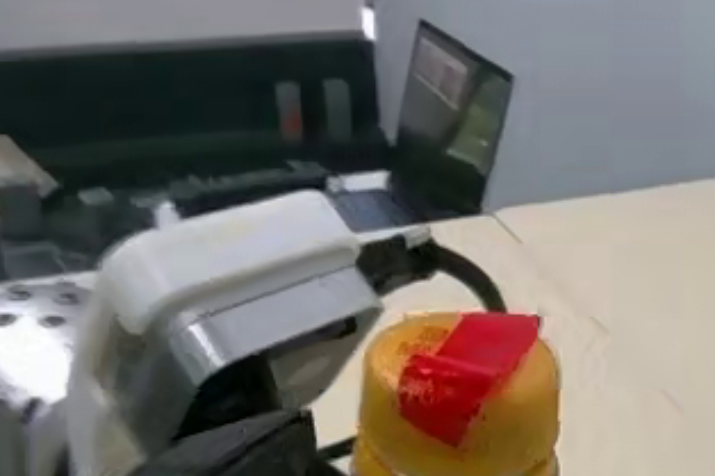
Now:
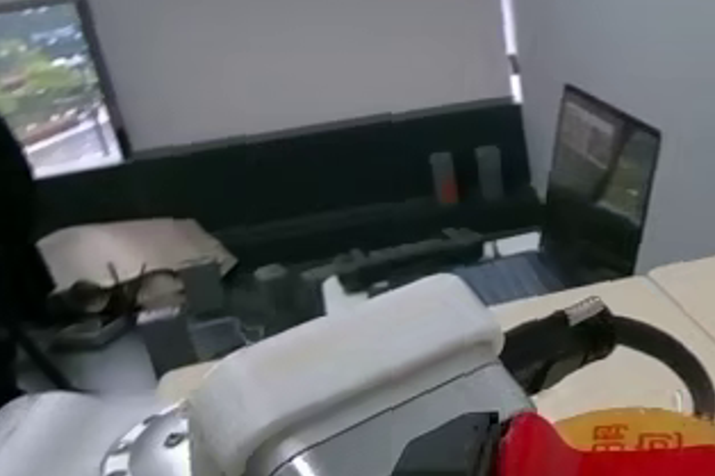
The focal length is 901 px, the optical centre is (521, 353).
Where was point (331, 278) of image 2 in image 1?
[165, 205]
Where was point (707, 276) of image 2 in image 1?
[550, 220]
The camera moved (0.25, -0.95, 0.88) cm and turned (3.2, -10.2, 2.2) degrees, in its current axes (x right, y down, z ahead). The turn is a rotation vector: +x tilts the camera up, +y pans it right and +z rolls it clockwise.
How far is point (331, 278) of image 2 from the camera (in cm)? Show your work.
In image 1: (165, 205)
Lens distortion: small
Corrected for the turn = (165, 205) rotated by (-3.2, 10.2, -2.2) degrees = (338, 273)
Disparity in x = 338 - 331 = 7 px, too small to triangulate
Depth ≈ 107.5 cm
